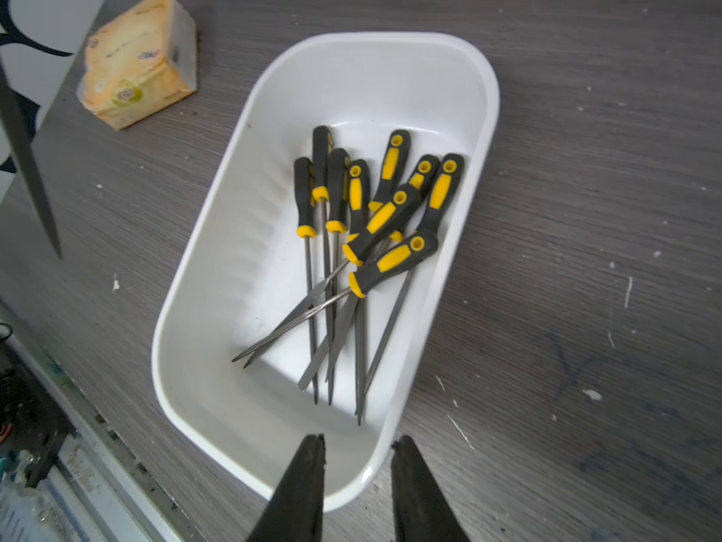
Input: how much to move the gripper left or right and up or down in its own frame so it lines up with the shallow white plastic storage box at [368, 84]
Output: 1 mm to the right, then 103 mm up
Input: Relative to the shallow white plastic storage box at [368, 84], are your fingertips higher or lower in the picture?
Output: lower
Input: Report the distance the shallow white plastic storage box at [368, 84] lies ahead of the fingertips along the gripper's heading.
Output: approximately 182 mm
